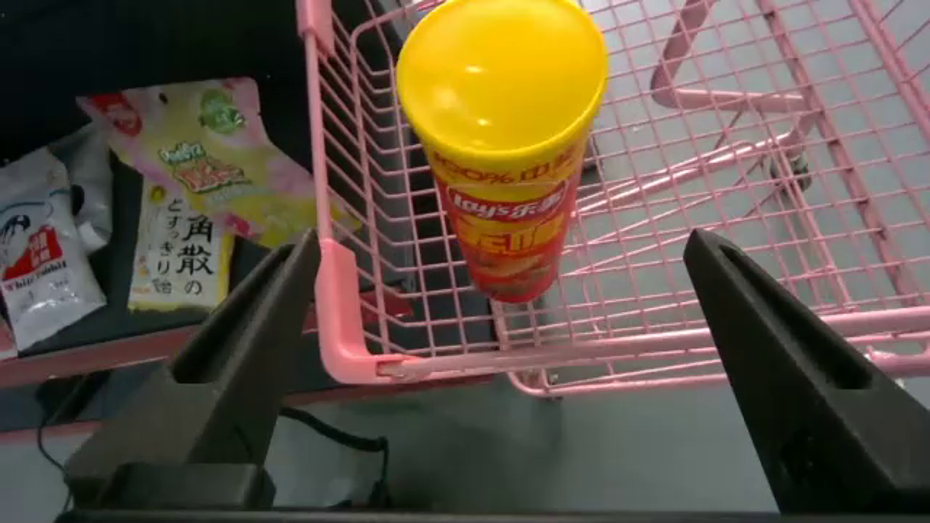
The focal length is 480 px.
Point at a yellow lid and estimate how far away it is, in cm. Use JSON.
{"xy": [502, 66], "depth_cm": 16.7}
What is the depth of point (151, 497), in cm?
6.0
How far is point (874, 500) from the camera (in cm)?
6.3
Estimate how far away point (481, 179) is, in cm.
17.5
